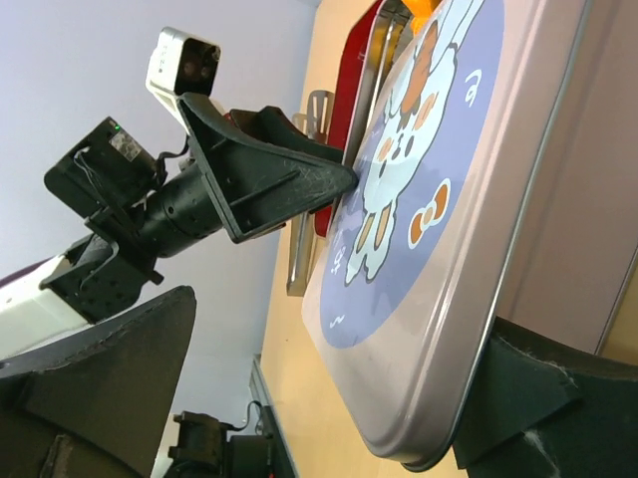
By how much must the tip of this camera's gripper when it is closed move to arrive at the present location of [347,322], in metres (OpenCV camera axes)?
(0.015, 0.012, 0.003)

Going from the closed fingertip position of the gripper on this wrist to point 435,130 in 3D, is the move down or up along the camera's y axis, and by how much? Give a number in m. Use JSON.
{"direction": "up", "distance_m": 0.056}

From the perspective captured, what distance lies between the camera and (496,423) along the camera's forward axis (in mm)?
85

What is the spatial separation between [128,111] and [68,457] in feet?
2.539

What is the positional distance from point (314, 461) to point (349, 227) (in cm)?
30.7

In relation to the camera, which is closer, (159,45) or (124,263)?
(159,45)

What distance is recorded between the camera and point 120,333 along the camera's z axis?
0.313 feet

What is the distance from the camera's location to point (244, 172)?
255mm

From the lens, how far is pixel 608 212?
0.108 meters

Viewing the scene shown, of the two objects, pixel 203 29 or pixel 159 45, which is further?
pixel 203 29

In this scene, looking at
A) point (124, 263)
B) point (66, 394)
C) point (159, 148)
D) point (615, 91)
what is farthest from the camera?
point (159, 148)

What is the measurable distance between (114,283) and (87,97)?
546 millimetres

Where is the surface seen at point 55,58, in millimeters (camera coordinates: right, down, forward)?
(-467, -323, 685)

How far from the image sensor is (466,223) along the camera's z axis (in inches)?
3.55

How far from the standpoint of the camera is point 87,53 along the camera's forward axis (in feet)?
2.290

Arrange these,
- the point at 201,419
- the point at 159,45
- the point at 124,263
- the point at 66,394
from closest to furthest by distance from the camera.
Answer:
the point at 66,394
the point at 159,45
the point at 124,263
the point at 201,419

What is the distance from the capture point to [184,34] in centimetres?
28.0

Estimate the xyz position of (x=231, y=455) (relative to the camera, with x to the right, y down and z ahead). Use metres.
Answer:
(-0.119, 0.286, 0.523)

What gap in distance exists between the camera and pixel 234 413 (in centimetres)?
83.5

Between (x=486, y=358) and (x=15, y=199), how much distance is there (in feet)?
2.749

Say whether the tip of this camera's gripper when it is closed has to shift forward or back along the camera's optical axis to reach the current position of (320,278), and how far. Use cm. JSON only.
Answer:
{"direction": "forward", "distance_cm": 7.5}

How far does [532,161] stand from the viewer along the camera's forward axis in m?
0.089

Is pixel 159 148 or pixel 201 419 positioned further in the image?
pixel 159 148

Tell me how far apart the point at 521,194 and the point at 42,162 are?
2.695ft

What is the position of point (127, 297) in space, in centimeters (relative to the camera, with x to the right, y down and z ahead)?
(-16.3, 4.7, 32.9)

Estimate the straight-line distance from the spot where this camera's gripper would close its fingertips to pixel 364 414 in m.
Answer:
0.052
